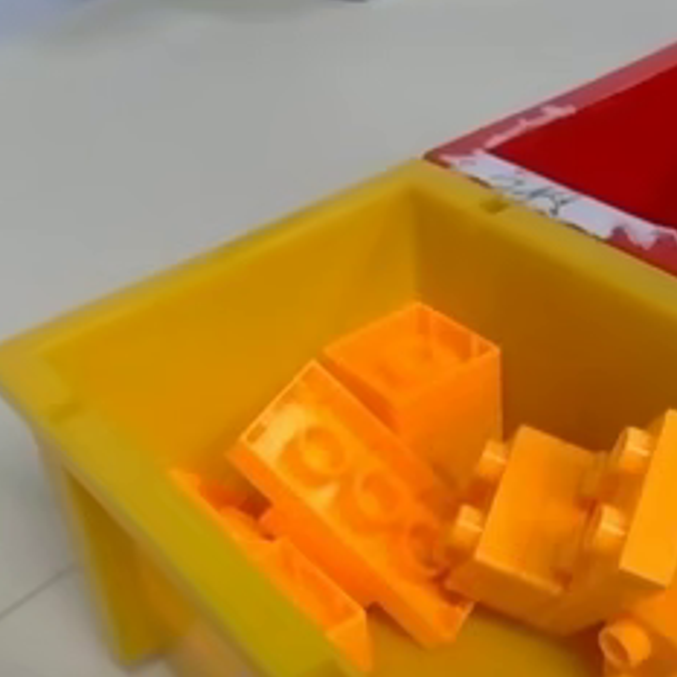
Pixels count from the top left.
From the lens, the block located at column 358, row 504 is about 249 millimeters away.
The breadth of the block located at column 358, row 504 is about 33 millimeters.
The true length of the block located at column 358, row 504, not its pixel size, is 61 millimeters.
